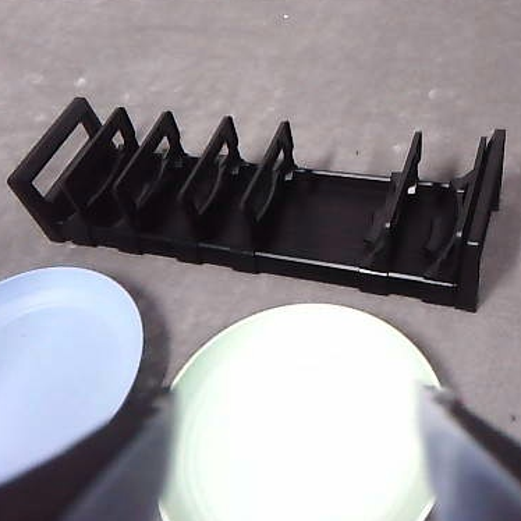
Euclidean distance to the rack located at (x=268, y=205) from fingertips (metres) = 0.421
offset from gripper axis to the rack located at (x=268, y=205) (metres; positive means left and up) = 0.033, -0.065
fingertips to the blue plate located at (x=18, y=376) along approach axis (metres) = 0.330
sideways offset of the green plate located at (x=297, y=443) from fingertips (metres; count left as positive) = 0.007
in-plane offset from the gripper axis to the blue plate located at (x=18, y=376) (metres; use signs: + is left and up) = 0.231, -0.184
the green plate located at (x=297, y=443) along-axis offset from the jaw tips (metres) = 0.247
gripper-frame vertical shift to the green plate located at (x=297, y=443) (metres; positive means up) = -0.190
